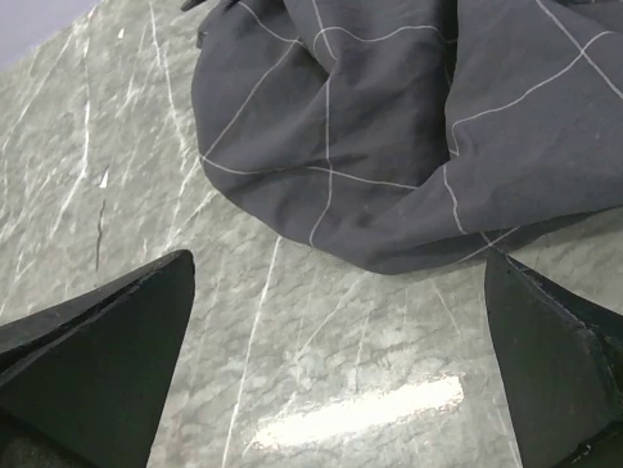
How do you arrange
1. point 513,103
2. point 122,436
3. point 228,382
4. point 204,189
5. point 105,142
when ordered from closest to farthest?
point 122,436, point 513,103, point 228,382, point 204,189, point 105,142

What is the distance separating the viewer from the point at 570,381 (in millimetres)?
88

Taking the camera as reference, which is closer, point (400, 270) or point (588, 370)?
point (588, 370)

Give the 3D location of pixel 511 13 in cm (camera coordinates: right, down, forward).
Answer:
(10.5, -11.6, 24.9)

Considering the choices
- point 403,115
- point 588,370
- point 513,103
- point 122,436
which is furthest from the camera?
point 403,115

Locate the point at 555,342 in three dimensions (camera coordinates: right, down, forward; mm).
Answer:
(47, 21, 95)

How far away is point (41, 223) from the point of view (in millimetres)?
494

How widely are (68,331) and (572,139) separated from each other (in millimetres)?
199

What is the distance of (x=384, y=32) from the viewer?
0.938 ft

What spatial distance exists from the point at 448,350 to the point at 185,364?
0.573 feet

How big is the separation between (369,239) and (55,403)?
185 mm

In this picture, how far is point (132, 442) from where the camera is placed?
118mm

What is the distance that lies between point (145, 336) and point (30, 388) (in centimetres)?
4.0

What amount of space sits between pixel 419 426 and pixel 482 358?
0.045 meters

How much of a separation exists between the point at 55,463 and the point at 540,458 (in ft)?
0.303

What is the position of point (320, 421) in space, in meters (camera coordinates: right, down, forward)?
(0.005, 0.098, 0.272)

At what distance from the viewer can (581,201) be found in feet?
0.662

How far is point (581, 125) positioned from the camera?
0.677 ft

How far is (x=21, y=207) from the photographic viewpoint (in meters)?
0.526

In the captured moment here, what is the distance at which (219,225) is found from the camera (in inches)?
14.40

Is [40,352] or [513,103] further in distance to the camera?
[513,103]

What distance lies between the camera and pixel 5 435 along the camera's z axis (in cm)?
7.7

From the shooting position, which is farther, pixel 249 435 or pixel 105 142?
pixel 105 142
